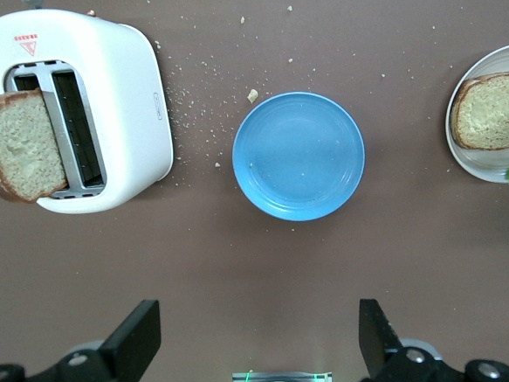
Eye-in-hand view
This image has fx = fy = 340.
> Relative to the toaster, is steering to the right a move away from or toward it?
away from
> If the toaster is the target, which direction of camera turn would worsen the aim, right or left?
right
